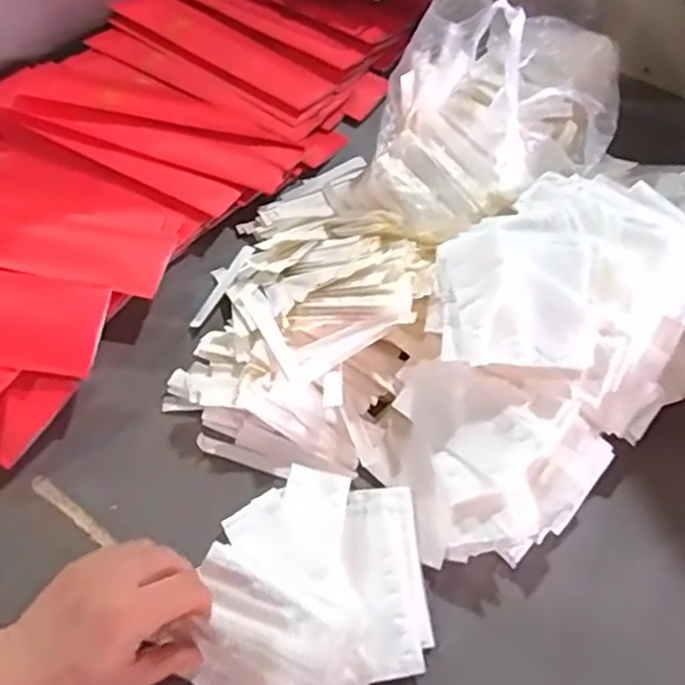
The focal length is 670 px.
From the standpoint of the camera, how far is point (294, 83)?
69.2cm

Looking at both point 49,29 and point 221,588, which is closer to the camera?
point 221,588

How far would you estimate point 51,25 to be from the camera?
668 millimetres

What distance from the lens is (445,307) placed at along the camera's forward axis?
48.2 centimetres

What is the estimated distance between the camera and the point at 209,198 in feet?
1.935

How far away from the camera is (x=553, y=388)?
0.474m

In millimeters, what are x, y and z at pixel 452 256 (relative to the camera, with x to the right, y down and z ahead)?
(80, -65, 492)

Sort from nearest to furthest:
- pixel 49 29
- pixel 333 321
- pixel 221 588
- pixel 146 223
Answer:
pixel 221 588, pixel 333 321, pixel 146 223, pixel 49 29

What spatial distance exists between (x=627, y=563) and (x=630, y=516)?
1.35 inches

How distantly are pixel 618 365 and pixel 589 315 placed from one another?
43mm

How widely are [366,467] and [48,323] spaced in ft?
0.846

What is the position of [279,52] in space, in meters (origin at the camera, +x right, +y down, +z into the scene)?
(-0.071, -0.328, 0.716)

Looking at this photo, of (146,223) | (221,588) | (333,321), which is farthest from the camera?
(146,223)

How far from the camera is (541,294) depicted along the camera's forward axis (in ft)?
1.496

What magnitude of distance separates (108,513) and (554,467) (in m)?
0.310

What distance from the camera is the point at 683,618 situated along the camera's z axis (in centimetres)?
49.0

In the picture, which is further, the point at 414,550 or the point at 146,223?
the point at 146,223

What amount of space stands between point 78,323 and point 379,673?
1.022 feet

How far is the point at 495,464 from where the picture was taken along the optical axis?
46.1 cm

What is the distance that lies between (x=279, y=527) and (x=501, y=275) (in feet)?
0.756

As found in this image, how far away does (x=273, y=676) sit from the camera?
41.5 cm

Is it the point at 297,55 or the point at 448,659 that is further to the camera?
the point at 297,55

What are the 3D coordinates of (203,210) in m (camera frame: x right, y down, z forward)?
(-0.125, -0.119, 0.584)
